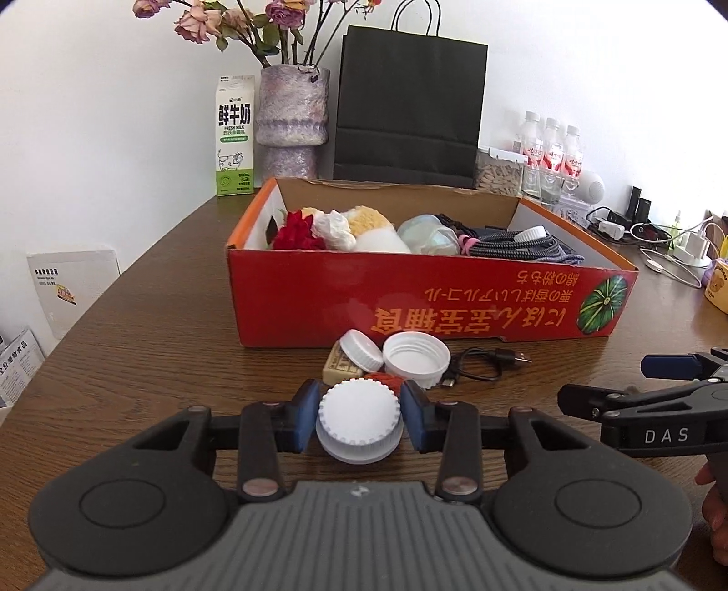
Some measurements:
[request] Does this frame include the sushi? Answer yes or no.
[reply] no
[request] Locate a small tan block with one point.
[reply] (339, 366)
